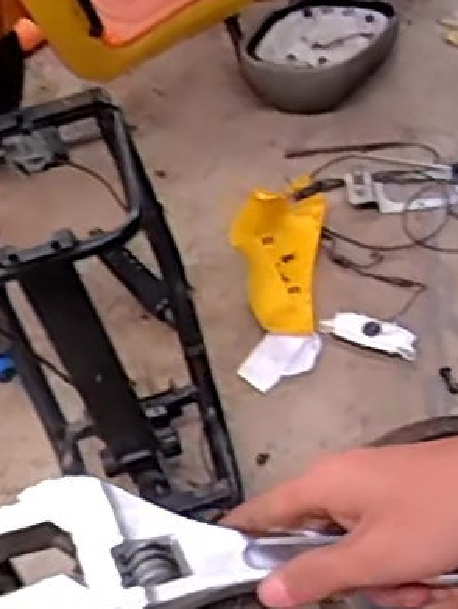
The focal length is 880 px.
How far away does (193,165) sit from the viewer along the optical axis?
5.632 feet

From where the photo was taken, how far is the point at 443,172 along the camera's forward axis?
5.317 ft

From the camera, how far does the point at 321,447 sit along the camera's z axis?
116.4 centimetres

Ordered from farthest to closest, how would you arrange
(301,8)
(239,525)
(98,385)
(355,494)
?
1. (301,8)
2. (98,385)
3. (239,525)
4. (355,494)

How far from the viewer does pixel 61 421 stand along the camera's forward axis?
3.715ft

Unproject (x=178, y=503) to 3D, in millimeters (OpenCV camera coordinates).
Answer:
(-60, 239, 1040)

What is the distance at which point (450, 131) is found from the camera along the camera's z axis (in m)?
1.739

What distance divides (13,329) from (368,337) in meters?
0.515

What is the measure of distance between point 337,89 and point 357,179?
1.118 feet

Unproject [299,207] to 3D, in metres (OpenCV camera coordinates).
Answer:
(0.122, -0.161, 1.500)

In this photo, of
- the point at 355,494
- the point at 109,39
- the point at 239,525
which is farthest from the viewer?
the point at 109,39

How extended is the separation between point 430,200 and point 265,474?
0.665 m

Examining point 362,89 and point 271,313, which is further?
point 362,89

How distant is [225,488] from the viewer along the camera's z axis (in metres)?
1.037

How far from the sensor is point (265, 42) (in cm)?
193.9

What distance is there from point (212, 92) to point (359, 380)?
0.931 m

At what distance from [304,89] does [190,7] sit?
11.24 inches

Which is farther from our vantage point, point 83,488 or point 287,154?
point 287,154

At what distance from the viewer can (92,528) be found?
1.353ft

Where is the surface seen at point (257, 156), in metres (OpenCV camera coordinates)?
(0.059, -0.283, 1.741)

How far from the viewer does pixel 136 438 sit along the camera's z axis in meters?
1.051

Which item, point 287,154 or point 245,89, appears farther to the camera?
point 245,89

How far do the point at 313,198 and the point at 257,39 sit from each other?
0.578 metres
